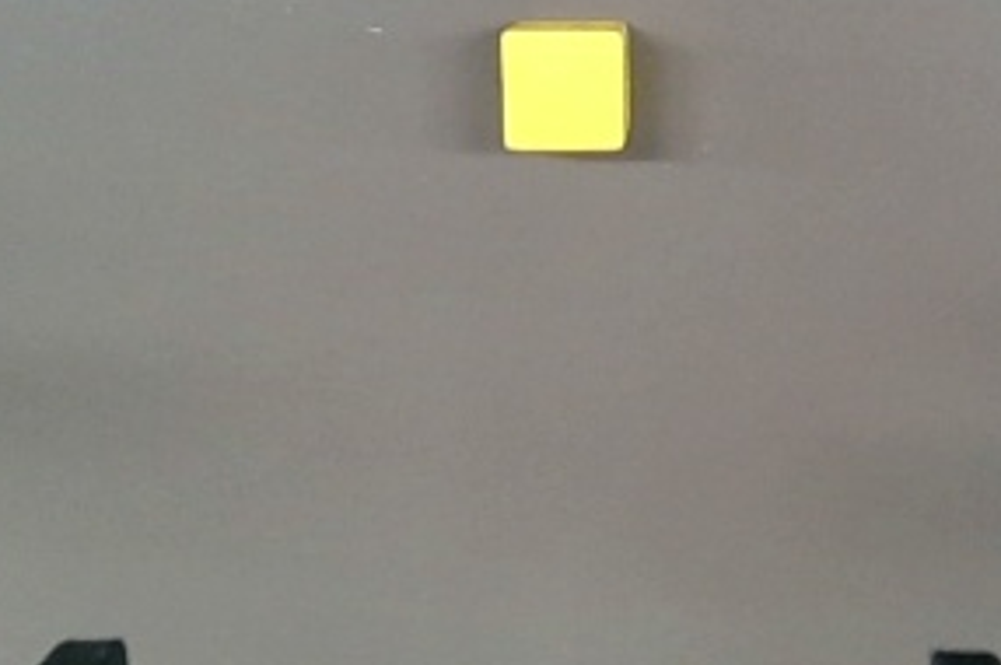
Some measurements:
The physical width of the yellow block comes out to 5.1 centimetres.
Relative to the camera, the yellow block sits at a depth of 55.0 centimetres.
